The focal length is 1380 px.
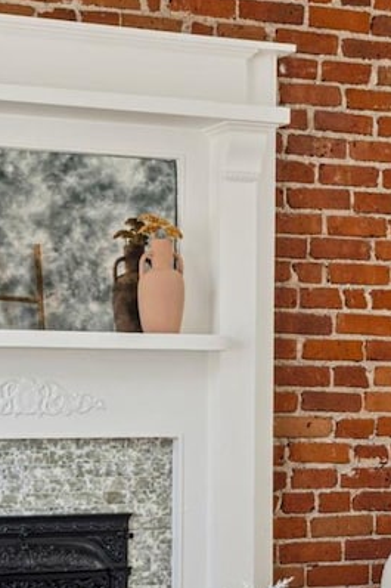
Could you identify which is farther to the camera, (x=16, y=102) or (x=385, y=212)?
(x=385, y=212)

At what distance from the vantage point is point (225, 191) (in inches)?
162

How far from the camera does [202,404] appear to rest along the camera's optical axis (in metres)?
4.09

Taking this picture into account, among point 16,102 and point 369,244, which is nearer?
point 16,102

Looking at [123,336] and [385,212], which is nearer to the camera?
[123,336]

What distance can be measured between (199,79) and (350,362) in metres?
1.01

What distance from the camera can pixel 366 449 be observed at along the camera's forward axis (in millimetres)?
4430

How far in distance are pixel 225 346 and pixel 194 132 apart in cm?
64

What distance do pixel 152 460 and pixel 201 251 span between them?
0.64m

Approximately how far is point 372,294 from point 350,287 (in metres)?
0.09

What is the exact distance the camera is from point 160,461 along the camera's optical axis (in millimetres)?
4031

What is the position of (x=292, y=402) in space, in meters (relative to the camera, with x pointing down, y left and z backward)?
(0.34, -0.30, -4.32)

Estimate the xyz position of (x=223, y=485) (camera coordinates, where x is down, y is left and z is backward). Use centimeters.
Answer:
(56, -8, -405)

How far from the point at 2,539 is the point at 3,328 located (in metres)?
0.59

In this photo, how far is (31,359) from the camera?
3851 millimetres

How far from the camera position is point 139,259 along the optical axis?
13.0 feet

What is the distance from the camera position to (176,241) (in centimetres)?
405

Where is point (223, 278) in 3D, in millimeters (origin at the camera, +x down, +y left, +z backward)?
(-44, -81, -4098)

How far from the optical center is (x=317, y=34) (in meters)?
4.43

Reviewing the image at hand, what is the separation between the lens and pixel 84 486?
390 centimetres

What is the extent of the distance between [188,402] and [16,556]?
0.69 meters
